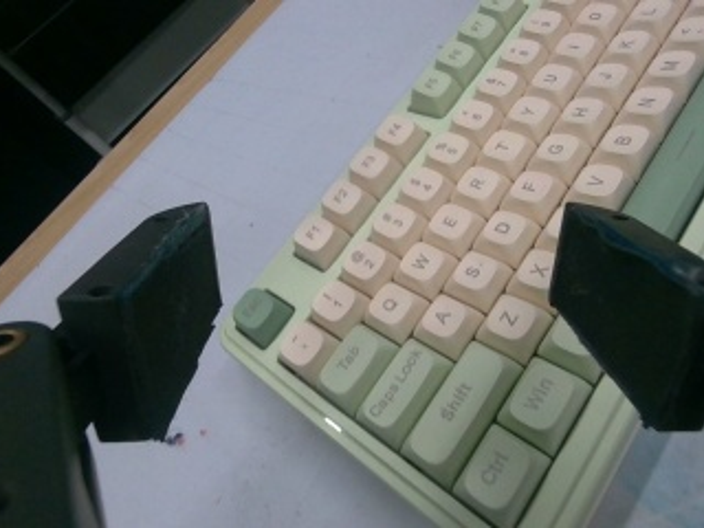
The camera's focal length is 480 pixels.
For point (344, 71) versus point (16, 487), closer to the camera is point (16, 487).
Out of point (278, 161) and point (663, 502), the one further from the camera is point (278, 161).
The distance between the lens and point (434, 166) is 19 cm.
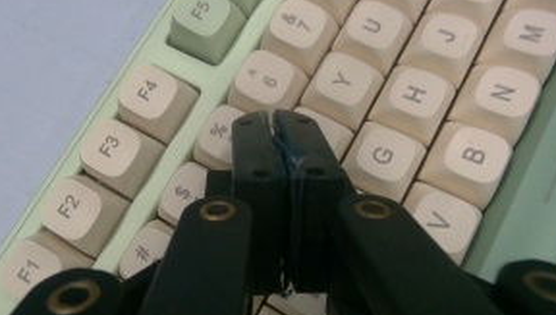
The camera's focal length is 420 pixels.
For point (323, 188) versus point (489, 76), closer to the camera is point (323, 188).
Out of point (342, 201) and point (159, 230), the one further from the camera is point (159, 230).
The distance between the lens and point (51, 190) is 11 cm.
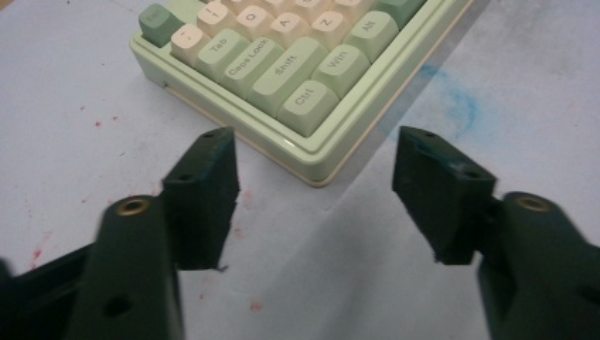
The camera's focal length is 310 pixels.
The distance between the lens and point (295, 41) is 14 cm.
